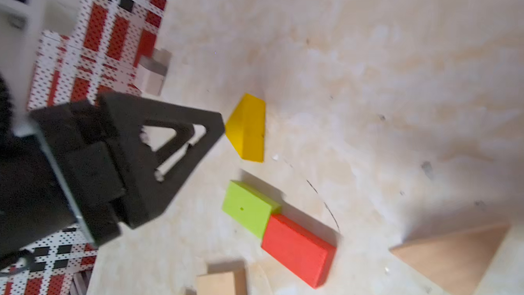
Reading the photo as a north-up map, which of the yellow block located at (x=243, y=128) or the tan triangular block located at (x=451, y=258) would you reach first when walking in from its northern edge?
the yellow block
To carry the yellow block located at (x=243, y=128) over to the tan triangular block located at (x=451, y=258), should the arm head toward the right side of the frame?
yes
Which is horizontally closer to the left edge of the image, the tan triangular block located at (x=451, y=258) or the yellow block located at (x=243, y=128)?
the yellow block
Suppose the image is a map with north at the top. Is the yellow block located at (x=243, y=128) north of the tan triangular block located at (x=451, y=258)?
yes
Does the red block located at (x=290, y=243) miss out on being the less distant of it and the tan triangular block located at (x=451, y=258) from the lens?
yes
